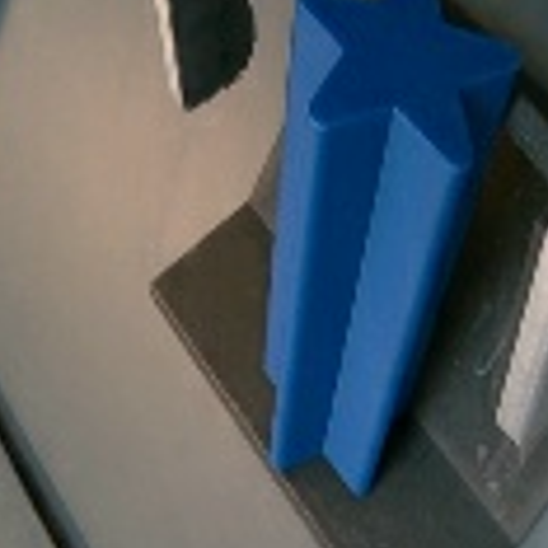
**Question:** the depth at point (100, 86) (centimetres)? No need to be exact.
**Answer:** 30 centimetres

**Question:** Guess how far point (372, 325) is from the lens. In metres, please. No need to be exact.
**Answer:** 0.16 metres

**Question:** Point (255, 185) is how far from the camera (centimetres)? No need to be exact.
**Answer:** 25 centimetres

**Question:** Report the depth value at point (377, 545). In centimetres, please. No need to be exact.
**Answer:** 20 centimetres

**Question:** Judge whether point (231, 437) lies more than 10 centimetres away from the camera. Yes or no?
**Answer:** yes

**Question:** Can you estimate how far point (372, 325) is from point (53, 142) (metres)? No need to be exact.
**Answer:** 0.20 metres

